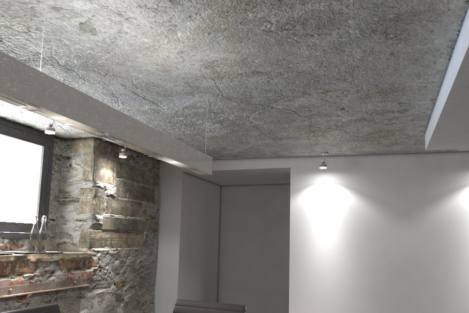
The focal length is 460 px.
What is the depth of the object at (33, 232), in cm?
365.6
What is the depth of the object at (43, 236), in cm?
374.2
